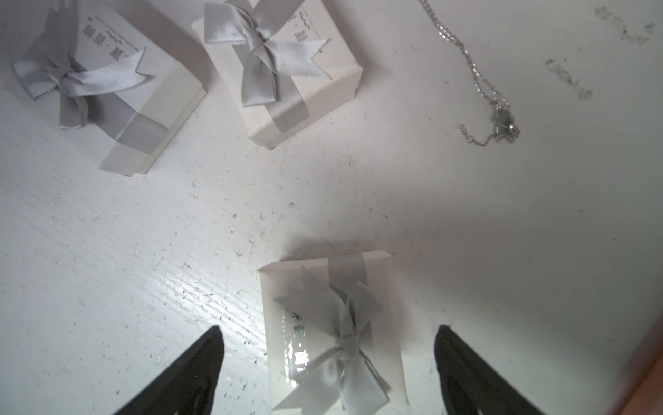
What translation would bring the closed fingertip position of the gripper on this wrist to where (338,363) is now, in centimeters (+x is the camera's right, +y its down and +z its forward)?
(0.4, 2.0, 1.6)

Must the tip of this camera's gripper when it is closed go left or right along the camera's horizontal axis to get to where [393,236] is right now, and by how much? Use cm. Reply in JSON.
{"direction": "right", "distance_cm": 4.4}

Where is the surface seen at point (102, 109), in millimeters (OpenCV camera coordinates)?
(-127, -49, 130)

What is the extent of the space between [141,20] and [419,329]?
286 millimetres

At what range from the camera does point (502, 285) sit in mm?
158

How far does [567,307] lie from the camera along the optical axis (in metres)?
0.157

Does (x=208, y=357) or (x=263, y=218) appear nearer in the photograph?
(x=208, y=357)

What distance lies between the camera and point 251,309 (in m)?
0.161

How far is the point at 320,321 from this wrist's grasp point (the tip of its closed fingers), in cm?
2.4

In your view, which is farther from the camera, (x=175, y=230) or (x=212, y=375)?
(x=175, y=230)

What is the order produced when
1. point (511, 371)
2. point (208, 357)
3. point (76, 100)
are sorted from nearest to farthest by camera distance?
point (208, 357), point (76, 100), point (511, 371)

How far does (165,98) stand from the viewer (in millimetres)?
140

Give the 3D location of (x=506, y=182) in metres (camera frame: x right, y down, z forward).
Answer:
(0.123, -0.014, 0.162)

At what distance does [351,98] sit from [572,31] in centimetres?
16.6

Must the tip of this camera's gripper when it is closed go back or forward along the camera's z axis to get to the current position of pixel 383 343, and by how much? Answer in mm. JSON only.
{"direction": "forward", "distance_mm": 28}

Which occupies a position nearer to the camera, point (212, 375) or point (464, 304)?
point (212, 375)

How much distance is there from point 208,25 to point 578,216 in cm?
26.1

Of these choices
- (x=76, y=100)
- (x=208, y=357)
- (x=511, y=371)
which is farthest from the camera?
(x=511, y=371)

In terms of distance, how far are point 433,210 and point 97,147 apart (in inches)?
8.19

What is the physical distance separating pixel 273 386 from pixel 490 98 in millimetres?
215

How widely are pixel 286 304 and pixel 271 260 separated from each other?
0.046 metres

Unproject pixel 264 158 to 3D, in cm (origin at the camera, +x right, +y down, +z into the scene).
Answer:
(-4.6, -3.1, 16.5)

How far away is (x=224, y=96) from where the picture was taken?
167mm

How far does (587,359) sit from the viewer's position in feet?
0.508

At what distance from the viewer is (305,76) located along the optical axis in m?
0.129

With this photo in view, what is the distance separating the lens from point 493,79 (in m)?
0.166

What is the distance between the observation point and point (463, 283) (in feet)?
0.520
